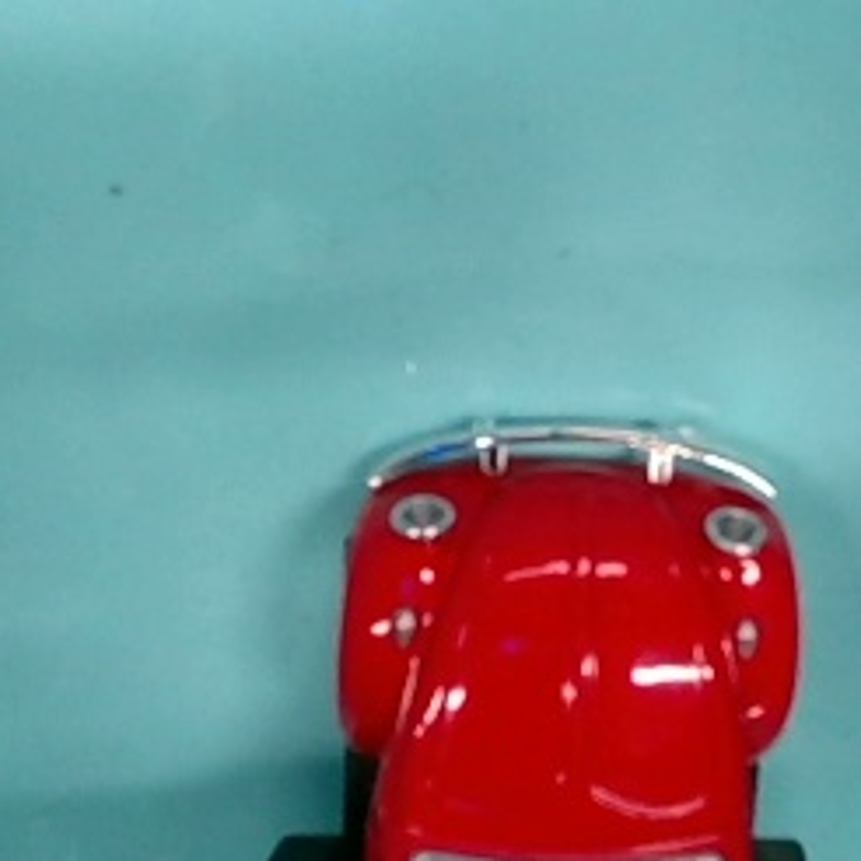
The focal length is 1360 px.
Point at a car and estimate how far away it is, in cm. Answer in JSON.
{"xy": [568, 624], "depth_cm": 12.3}
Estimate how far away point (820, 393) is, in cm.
15.2
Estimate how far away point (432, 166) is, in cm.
13.4
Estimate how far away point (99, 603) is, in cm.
14.8
